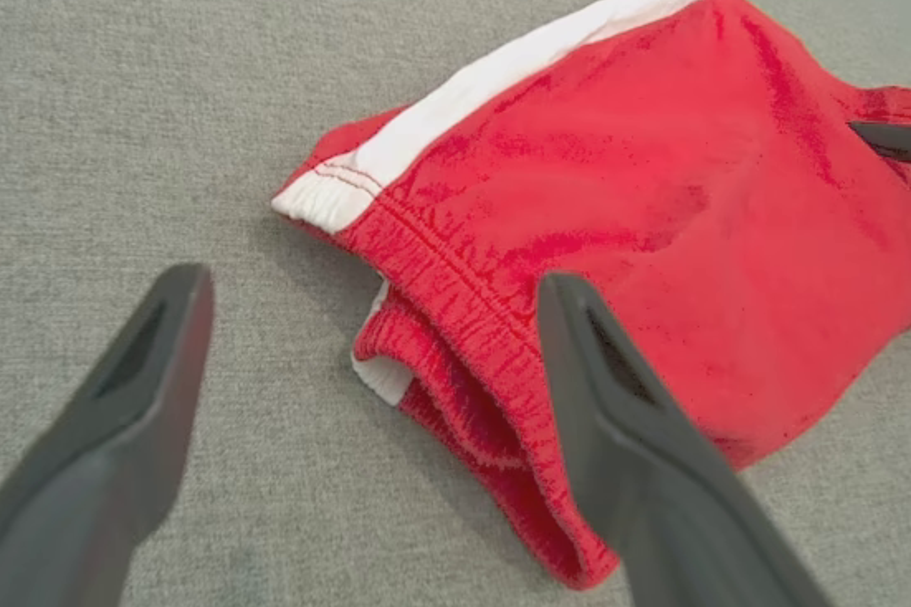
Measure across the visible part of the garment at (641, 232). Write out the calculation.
Real size ≈ 14.8 cm
Endpoints: (504, 46), (793, 438)
Size in pixels = √((793 - 504)² + (438 - 46)²) = 487 px
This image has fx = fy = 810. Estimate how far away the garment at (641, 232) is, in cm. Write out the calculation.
Depth = focal length · real size / size in pixels = 810 · 14.8 / 487 = 24.6 cm
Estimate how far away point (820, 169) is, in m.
0.312
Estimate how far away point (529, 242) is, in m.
0.206
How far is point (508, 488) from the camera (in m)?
0.207
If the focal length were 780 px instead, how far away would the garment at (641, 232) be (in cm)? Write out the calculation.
Depth = focal length · real size / size in pixels = 780 · 14.8 / 487 = 23.7 cm
